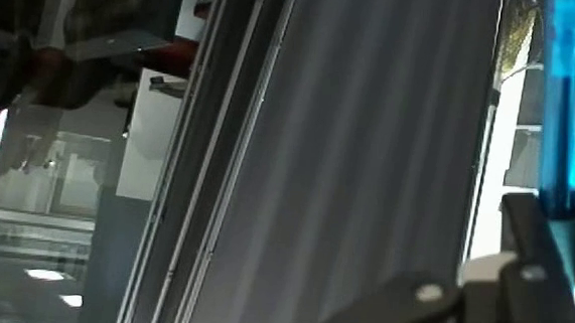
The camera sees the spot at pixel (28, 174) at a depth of 3.6 meters.
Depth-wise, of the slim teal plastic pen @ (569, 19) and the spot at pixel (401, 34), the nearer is the slim teal plastic pen @ (569, 19).
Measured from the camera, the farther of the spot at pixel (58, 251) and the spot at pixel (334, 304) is the spot at pixel (58, 251).
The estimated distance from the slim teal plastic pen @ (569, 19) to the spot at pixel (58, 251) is 3.6 meters.
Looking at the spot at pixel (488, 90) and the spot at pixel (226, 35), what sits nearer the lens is the spot at pixel (226, 35).
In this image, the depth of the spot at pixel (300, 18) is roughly 2.0 meters.
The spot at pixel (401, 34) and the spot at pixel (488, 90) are 0.5 meters apart.
